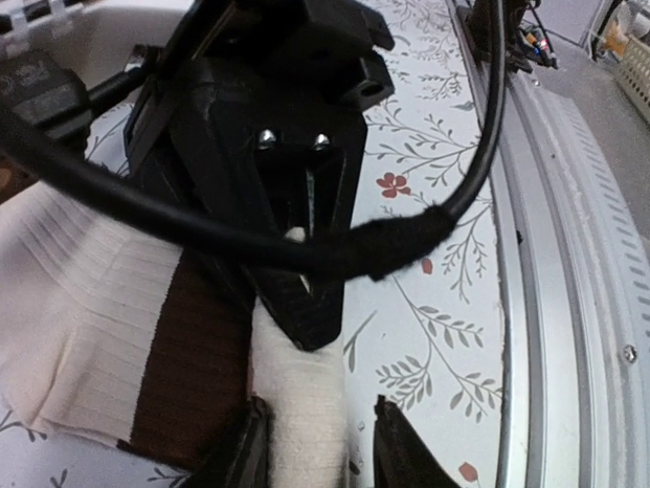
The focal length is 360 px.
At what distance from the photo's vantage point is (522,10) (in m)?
0.297

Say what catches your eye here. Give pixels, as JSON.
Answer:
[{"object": "wide dark brown band", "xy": [194, 356]}]

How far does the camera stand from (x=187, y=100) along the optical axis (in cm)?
8.1

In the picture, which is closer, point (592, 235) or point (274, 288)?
point (274, 288)

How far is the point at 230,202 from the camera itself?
0.288ft

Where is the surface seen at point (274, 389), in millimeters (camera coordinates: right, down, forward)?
(-14, 41, 95)

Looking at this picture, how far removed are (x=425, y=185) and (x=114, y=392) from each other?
0.562 ft

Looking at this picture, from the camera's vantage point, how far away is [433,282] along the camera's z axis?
0.485 ft

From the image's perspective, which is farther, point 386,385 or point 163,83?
point 386,385

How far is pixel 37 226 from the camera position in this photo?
137 mm

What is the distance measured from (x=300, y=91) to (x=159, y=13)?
1.92 inches

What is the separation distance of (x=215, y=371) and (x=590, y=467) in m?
0.158

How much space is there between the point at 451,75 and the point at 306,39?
0.789 feet

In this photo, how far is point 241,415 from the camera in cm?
8.2

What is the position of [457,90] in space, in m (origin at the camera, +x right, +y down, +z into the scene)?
(0.107, -0.123, 0.256)

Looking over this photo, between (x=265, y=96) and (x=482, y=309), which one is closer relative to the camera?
(x=265, y=96)

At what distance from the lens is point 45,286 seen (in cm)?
12.1

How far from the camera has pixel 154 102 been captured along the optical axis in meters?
0.098
